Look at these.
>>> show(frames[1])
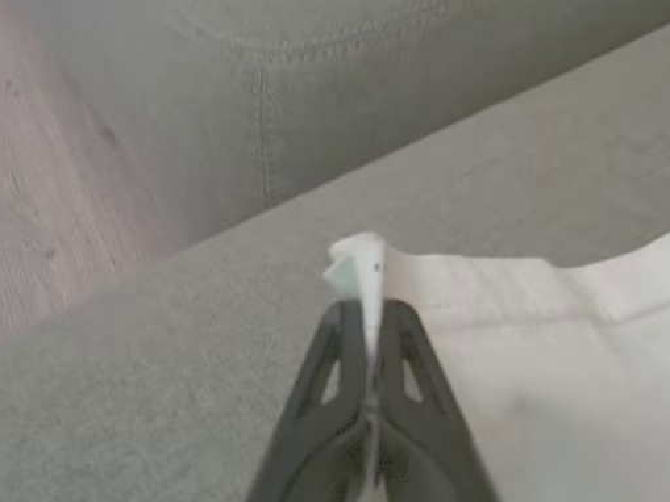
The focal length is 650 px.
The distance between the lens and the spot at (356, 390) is 84 mm.
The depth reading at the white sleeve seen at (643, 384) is 138 mm.
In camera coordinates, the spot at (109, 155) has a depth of 806 mm.
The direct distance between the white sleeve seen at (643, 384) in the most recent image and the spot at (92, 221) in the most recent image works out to 695 mm.
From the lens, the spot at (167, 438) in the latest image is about 165 mm away.
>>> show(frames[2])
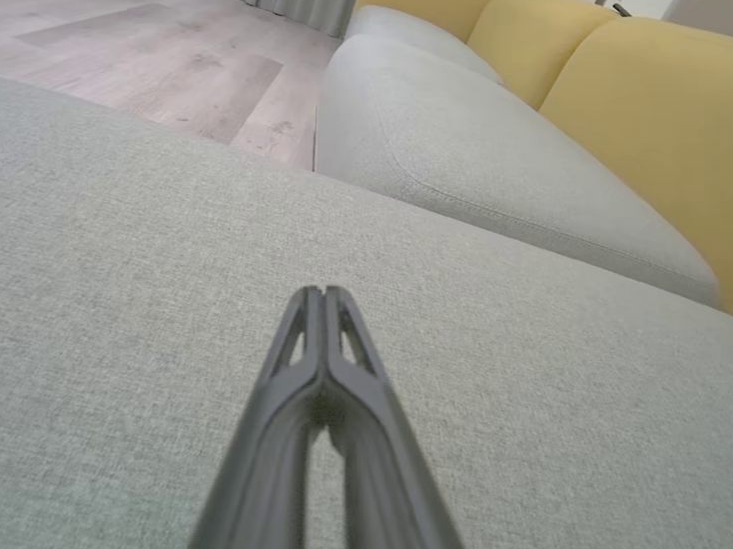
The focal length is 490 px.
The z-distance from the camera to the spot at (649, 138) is 1080 mm.
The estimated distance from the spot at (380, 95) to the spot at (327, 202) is 594 mm.
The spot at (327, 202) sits 355 mm from the camera.
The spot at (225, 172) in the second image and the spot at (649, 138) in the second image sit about 1042 mm from each other.
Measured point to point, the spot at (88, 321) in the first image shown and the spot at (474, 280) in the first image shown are 126 mm apart.
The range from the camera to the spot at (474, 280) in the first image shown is 144 mm.
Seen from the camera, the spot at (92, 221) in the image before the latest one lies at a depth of 740 mm.
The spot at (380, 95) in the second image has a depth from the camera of 881 mm.
